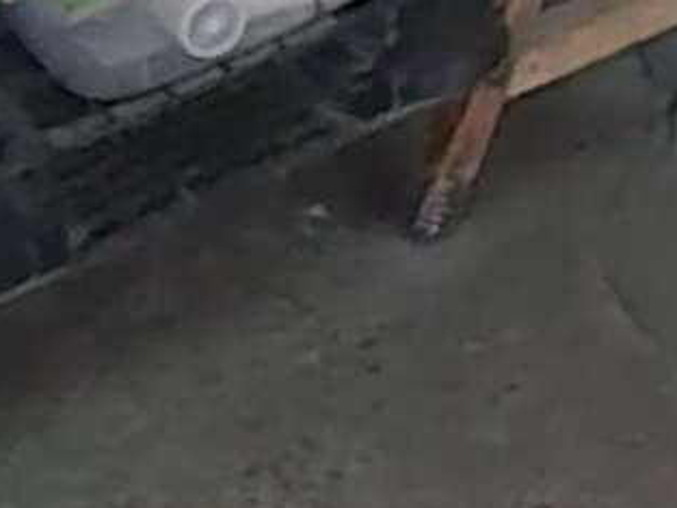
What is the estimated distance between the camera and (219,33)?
134.2 cm

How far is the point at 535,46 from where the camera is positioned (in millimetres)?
1564

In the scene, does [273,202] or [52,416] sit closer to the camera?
[52,416]

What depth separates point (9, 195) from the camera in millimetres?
1311

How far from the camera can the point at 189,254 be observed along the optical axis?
1.684m

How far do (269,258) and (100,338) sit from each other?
19.2 centimetres

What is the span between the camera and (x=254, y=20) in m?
1.371

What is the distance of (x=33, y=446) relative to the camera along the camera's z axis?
1514 millimetres

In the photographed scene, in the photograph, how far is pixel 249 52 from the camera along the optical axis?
4.499 ft

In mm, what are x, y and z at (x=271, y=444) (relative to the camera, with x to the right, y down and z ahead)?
(-60, 170, 1516)

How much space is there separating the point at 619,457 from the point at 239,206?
1.575 feet

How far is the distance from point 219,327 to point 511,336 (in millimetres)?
280

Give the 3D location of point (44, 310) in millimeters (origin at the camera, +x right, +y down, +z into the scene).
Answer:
(-283, 54, 1635)

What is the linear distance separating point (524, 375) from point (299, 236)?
0.286 metres

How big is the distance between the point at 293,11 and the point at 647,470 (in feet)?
1.688

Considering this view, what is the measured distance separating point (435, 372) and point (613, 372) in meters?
0.167

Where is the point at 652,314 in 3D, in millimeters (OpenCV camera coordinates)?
(306, 59, 1633)

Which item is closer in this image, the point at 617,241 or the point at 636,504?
the point at 636,504

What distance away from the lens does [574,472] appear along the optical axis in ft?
4.897

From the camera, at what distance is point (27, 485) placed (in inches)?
58.38
